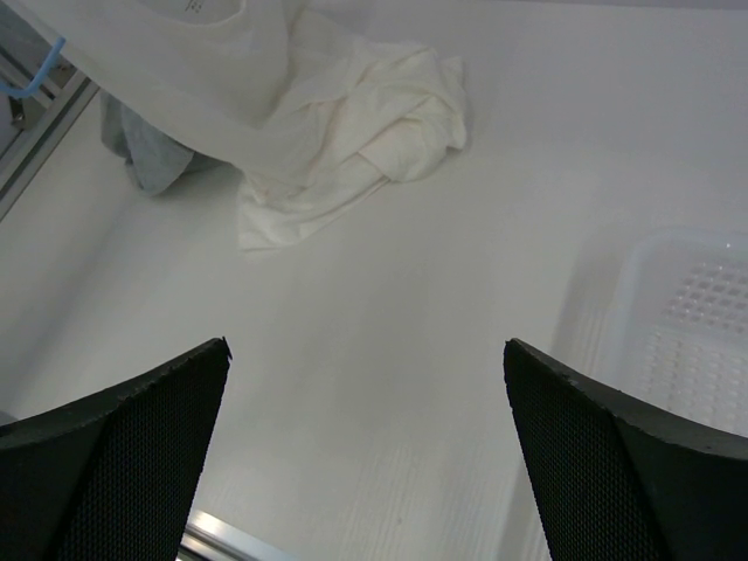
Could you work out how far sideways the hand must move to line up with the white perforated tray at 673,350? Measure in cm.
26.2 cm right.
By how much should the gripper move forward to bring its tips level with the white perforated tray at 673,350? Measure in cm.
About 12.6 cm.
